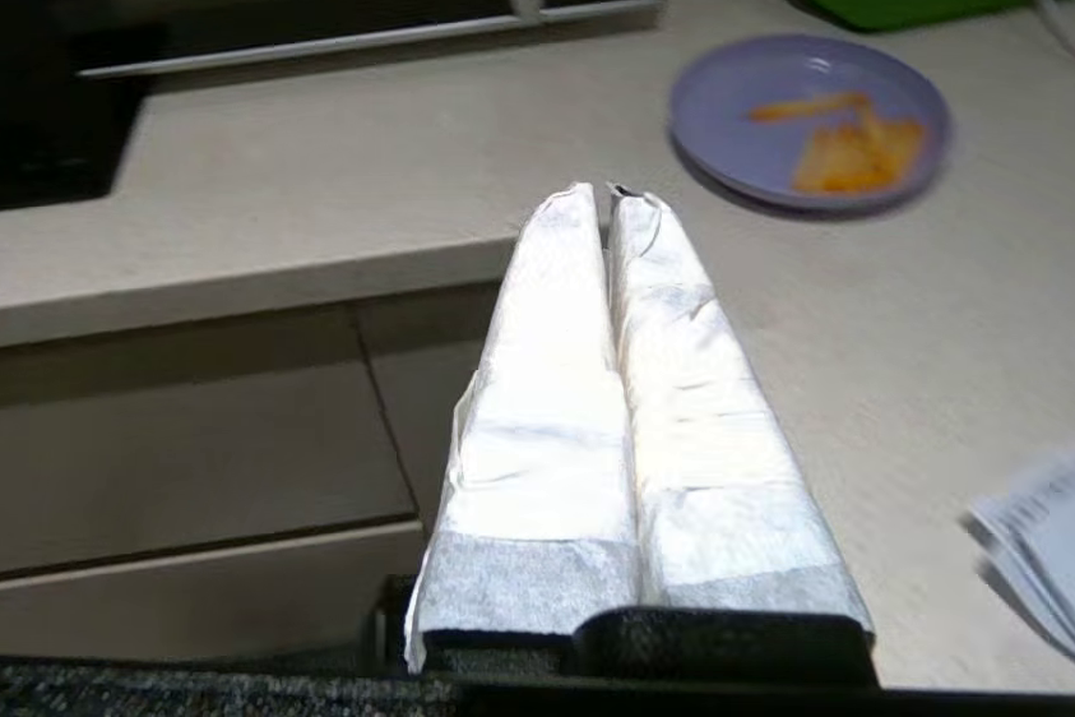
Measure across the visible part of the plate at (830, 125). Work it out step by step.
True span ~ 19.6 cm
Endpoints: (670, 101), (948, 144)
Span in the image = sqrt((948 - 670)**2 + (144 - 101)**2) = 281 px
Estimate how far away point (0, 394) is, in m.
0.625
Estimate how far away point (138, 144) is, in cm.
66.4
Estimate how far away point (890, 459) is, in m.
0.422
